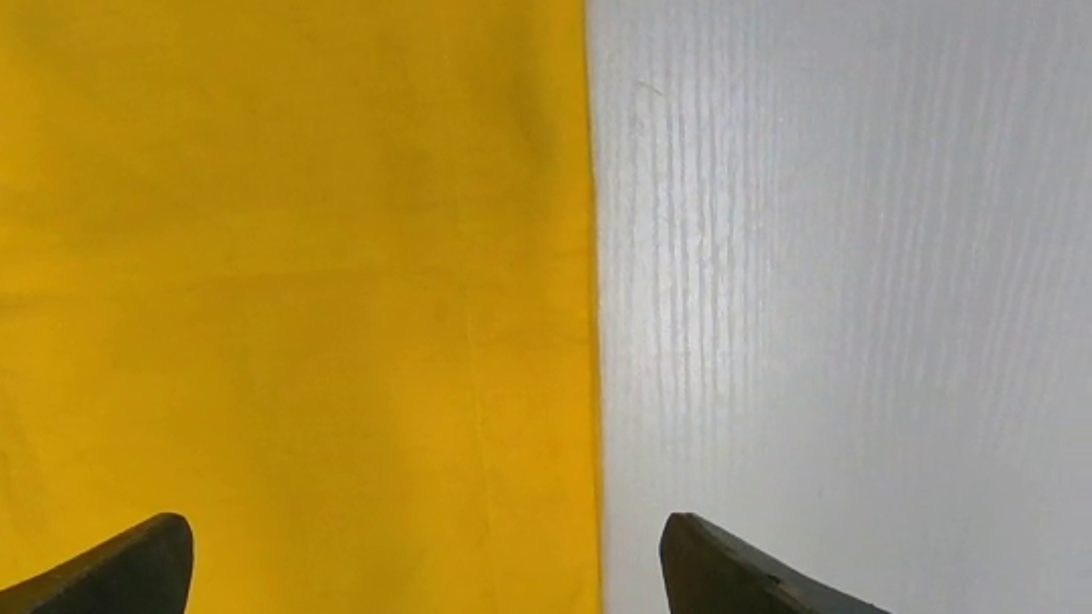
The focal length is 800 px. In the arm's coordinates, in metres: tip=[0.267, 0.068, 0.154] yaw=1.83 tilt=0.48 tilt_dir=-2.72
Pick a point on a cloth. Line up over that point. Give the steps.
Cloth: at (193, 219)
Where the gripper would land: (462, 317)
Gap right in the picture ≈ -0.092 m
Gap up in the picture ≈ 0.033 m
Picture right, in the arm's axes = (cos(yaw), sin(yaw)) = (cos(1.83), sin(1.83)) = (-0.256, 0.967)
Picture up, in the arm's axes = (-sin(yaw), cos(yaw)) = (-0.967, -0.256)
Move = gap right × picture right + gap up × picture up = -0.092 × (-0.256, 0.967) + 0.033 × (-0.967, -0.256) = (-0.008, -0.097) m
New position = tip + move = (0.267, 0.068) + (-0.008, -0.097) = (0.259, -0.029) m
Length of the move = √((-0.008)² + (-0.097)²) = 0.097 m
Lined up before moving (within 0.02 m)? 0.097 ≥ 0.02, so no
